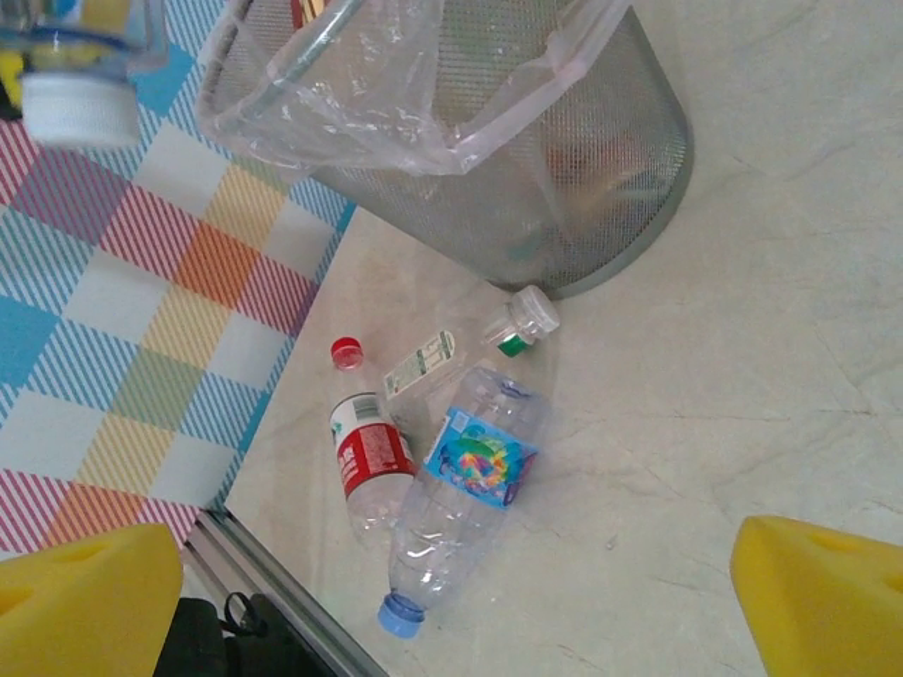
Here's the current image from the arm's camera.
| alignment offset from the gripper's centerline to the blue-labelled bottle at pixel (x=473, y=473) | 0.016 m right; 0.171 m down |
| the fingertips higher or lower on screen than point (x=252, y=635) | higher |
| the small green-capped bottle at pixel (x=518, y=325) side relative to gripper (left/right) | right |
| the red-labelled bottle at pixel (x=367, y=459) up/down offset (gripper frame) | 0.215 m down |
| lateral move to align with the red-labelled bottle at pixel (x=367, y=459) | 0.066 m left |
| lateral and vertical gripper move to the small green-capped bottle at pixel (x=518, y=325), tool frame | 0.053 m right; 0.105 m down |
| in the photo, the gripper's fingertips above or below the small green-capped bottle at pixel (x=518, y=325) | below |
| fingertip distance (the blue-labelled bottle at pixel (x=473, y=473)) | 0.284 m |
